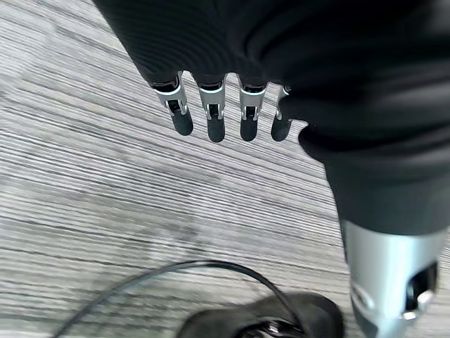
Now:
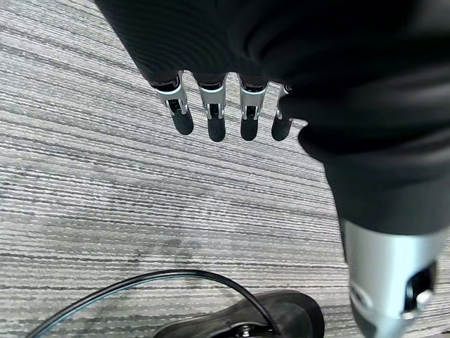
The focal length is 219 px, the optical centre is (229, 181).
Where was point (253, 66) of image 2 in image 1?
on the gripper
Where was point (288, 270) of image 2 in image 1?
[313, 273]
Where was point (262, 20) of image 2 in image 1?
on the gripper
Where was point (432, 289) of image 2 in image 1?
on the gripper
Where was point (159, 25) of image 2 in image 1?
on the gripper
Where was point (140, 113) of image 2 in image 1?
hidden
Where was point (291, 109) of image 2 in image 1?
on the gripper
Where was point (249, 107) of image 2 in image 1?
on the gripper
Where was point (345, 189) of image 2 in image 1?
on the gripper
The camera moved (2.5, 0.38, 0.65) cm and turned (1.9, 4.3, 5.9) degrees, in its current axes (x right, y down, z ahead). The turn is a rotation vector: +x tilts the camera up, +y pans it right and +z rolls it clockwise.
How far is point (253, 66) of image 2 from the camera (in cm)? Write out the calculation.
Same point in image 1: it moves with the camera, so can't triangulate
Estimated depth: about 7.5 cm
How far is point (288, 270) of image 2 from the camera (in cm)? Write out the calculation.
Same point in image 1: (313, 273)
Lens distortion: small
Corrected for the turn = (313, 273) rotated by (-1.9, -4.3, -5.9) degrees = (305, 271)
Parallax in x = 305 - 288 = 17 px
Pixels from centre = 305 - 229 = 76 px
Depth = (focal length * move right - pixels from centre * move ahead) / parallax = (219 * 2.5 - 76 * 0.65) / 17 = (547.5 - 49.4) / 17 = 498.1 / 17 = 29.3 cm
